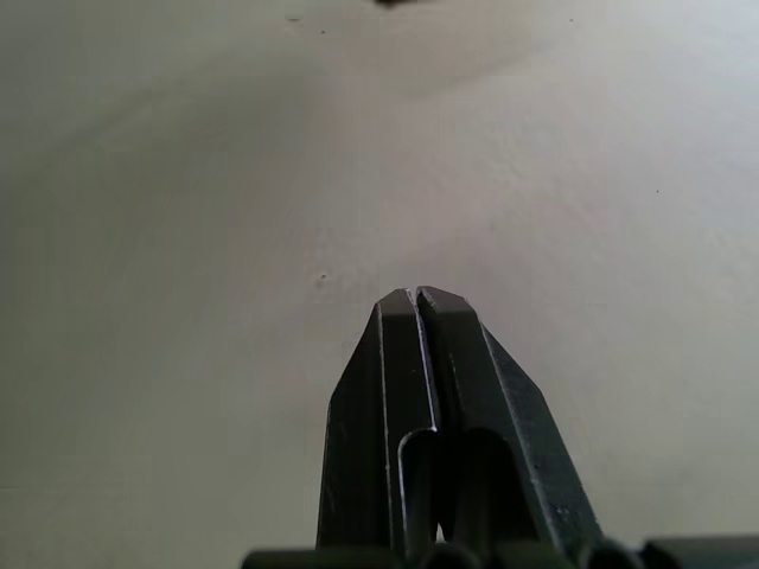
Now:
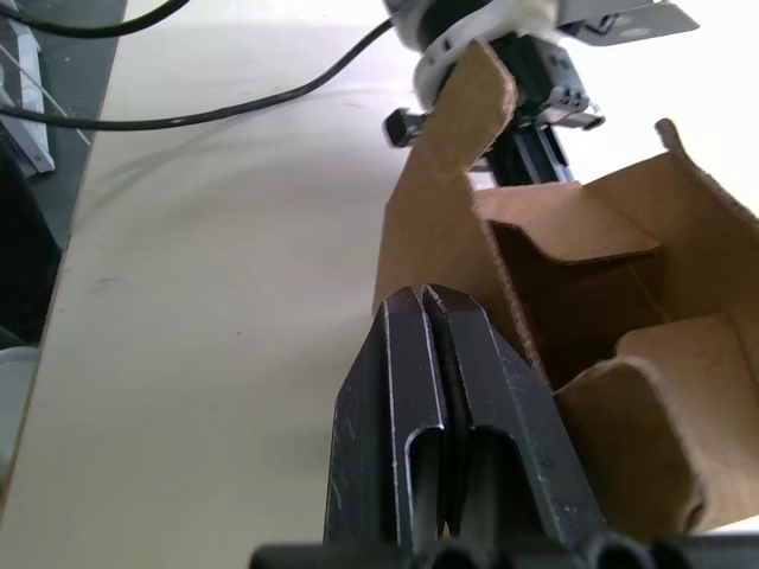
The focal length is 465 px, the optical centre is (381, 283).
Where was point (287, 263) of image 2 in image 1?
[186, 66]
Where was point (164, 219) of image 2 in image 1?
[64, 65]
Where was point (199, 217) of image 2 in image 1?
[97, 56]
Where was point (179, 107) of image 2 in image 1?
out of view
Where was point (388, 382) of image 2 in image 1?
on the gripper
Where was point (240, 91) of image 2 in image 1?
out of view
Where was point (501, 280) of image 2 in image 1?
moved
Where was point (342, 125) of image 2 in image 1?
out of view
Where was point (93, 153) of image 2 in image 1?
out of view
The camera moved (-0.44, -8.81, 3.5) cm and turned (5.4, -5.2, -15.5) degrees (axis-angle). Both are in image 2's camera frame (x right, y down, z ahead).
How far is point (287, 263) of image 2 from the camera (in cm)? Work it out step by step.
In image 1: (186, 66)
Lens distortion: small
Without the rotation = (186, 66) rotated by (-5.4, 5.2, 15.5) degrees = (295, 87)
Disparity in y = 87 − 263 = -176 px
Pixels from centre = 87 − 283 = -196 px
Depth = (focal length × move down − pixels from centre × move ahead) / disparity = (465 × (-8.81) − (-196) × 3.5) / (-176) = (-4096.65 − (-686)) / (-176) = -3410.65 / (-176) = 19.4 cm
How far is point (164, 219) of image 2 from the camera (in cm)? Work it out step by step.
In image 1: (64, 65)
Lens distortion: too large to triangulate
Depth ≈ 20.2 cm
